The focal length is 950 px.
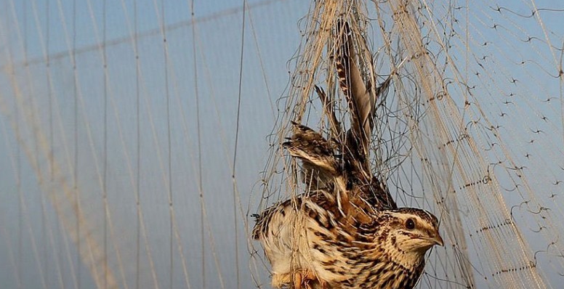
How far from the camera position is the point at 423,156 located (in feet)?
9.85

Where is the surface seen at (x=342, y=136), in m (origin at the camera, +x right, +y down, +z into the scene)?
(0.18, -0.02, 2.77)

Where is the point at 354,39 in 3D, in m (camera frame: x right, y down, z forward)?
(0.22, -0.32, 2.88)

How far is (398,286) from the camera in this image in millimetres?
2430

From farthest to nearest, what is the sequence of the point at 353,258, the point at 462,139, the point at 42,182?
the point at 42,182, the point at 462,139, the point at 353,258

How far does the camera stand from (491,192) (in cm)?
284

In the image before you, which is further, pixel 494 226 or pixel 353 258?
pixel 494 226

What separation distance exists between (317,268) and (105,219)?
2.04m

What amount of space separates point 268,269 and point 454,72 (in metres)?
0.81

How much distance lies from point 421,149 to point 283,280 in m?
0.67

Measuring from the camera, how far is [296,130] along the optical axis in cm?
276

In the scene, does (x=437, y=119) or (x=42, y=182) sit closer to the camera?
(x=437, y=119)

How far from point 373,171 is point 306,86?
344 millimetres

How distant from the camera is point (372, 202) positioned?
8.54 ft

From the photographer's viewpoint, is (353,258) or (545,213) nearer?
(353,258)

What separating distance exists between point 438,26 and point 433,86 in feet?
0.76

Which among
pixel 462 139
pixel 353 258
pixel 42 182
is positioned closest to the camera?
pixel 353 258

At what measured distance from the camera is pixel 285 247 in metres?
2.61

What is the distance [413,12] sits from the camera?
115 inches

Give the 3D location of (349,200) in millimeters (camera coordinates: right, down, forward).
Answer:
(180, 149, 2542)

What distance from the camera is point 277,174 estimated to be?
2.91 m

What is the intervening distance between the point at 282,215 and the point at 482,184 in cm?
64

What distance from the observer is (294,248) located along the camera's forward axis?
2550mm
